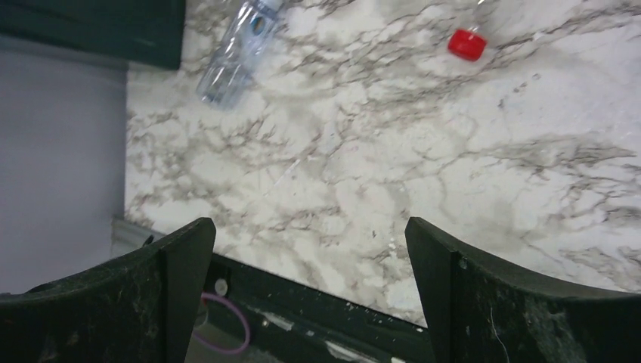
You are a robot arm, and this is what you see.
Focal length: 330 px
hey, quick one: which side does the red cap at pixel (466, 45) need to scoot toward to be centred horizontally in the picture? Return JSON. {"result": "left"}
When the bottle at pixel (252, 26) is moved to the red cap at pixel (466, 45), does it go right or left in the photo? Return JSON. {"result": "right"}
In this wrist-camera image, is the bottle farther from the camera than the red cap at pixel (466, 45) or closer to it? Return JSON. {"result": "farther"}
